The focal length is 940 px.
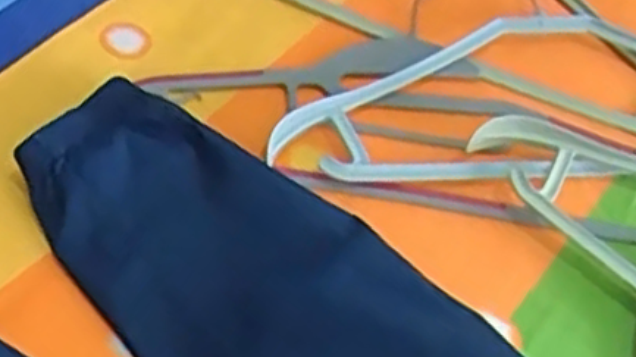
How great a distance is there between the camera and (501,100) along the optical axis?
2.079ft

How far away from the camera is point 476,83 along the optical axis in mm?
639

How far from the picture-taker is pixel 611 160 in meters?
0.594

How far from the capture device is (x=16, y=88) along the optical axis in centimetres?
62.9

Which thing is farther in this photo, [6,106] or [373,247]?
[6,106]

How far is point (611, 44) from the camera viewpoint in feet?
2.192

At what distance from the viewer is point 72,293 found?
0.542 metres

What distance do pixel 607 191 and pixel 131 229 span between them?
0.983 ft

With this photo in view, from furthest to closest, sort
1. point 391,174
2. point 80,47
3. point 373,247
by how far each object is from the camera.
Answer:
point 80,47, point 391,174, point 373,247

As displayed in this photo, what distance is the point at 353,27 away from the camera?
67.5 centimetres

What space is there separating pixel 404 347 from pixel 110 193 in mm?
210

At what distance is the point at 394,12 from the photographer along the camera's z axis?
699mm

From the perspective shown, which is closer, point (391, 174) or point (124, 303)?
point (124, 303)

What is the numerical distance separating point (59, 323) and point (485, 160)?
10.90 inches

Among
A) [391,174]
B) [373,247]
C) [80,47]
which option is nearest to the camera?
[373,247]

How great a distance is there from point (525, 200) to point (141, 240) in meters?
0.231

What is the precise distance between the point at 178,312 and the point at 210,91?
166 millimetres

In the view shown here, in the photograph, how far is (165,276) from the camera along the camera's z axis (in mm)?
538

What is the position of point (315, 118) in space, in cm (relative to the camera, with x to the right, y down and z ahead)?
(-0.2, -3.9, 61.2)

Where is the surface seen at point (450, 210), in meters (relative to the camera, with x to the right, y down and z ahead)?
(0.083, 0.020, 0.589)

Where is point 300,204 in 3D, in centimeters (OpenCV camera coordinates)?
(-1.0, 1.6, 55.7)

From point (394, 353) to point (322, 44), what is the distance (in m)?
0.290

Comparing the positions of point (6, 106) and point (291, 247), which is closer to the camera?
point (291, 247)
